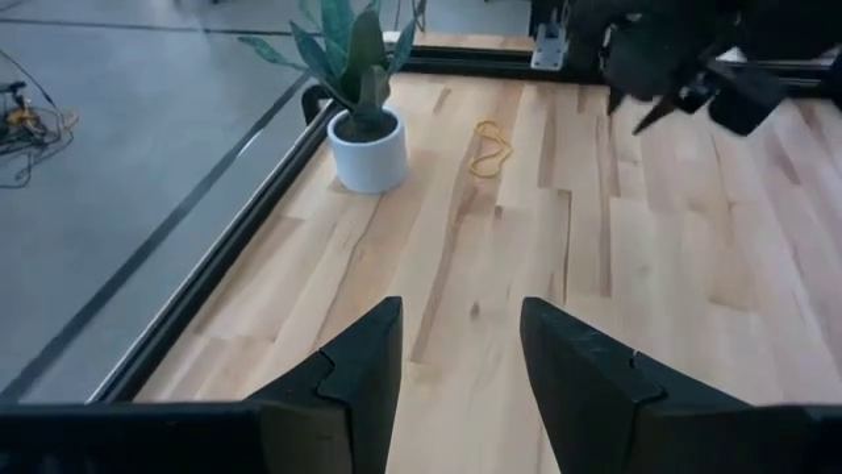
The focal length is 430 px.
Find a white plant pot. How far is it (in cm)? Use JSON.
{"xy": [372, 165], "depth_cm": 45.5}
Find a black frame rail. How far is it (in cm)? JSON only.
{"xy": [434, 59], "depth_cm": 62.4}
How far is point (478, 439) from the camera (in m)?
0.31
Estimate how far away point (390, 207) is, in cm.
45.5
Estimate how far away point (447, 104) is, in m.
0.56
